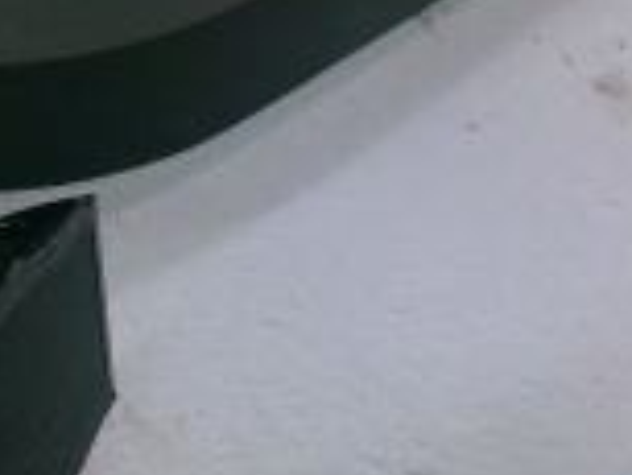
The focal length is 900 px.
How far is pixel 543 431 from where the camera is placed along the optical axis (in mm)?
149

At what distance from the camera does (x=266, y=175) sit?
186mm

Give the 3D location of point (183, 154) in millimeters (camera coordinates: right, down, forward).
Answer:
(-28, -17, 189)

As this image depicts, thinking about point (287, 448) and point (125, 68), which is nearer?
point (287, 448)

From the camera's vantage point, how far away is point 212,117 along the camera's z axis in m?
0.189

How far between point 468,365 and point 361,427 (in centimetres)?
2.3

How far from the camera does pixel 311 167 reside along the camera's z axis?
0.189 meters

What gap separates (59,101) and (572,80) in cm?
12.1

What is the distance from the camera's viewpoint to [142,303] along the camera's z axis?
0.532 ft

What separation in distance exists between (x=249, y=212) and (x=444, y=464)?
64mm

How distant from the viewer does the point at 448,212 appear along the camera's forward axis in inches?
7.20

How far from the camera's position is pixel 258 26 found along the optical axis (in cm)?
18.5

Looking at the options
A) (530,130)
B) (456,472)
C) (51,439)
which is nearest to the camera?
(51,439)

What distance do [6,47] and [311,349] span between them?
10.7 cm

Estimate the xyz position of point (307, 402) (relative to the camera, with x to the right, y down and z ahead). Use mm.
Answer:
(-1, 28, 150)

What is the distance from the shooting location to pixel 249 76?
0.626 feet

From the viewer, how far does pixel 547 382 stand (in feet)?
0.512

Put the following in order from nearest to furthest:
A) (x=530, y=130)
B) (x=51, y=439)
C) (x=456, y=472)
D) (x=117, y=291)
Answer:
1. (x=51, y=439)
2. (x=456, y=472)
3. (x=117, y=291)
4. (x=530, y=130)

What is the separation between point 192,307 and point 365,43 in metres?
0.089

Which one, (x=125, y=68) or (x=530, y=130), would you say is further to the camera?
(x=530, y=130)

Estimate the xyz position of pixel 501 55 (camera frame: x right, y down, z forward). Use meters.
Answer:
(0.046, -0.045, 0.220)

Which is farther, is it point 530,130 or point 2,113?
point 530,130
